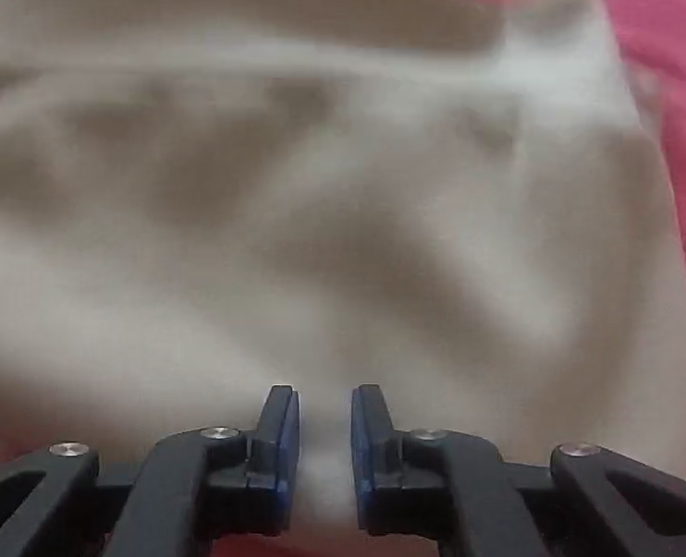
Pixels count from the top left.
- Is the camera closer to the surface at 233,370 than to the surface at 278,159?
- Yes
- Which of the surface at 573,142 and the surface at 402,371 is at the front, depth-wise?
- The surface at 402,371
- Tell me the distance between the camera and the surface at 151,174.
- 22.2 cm
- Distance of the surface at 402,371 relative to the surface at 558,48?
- 15.3 cm
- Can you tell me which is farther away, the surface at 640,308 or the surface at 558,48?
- The surface at 558,48
